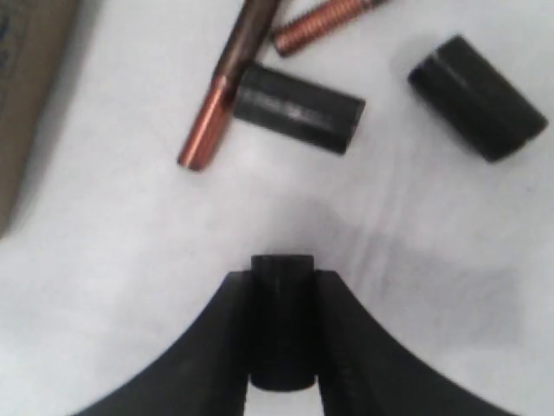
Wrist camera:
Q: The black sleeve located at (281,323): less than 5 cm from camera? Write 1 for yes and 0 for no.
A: 0
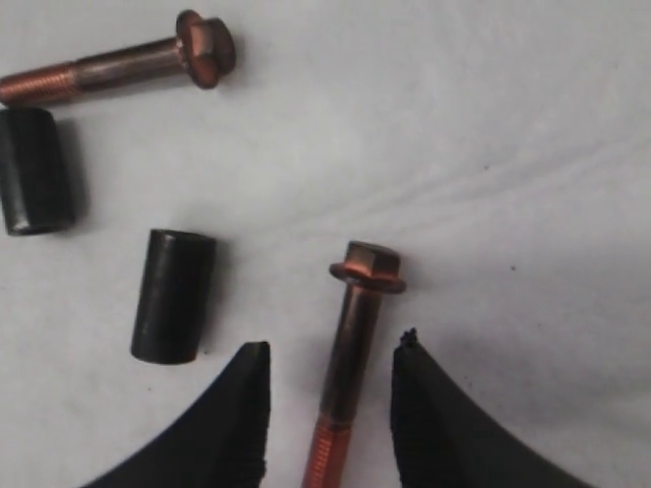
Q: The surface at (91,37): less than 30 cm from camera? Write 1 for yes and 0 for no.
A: 1
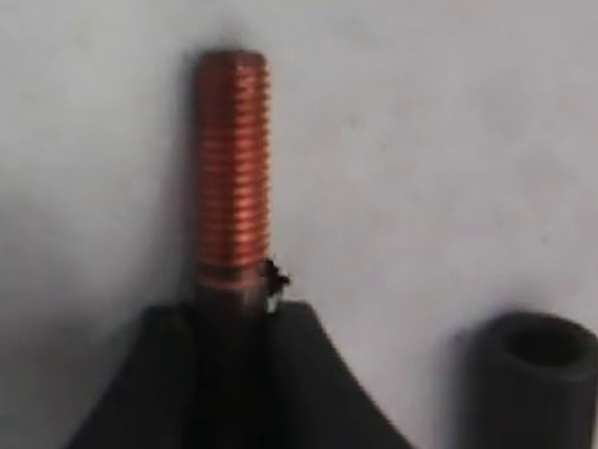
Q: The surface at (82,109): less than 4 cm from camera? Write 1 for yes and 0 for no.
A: 0
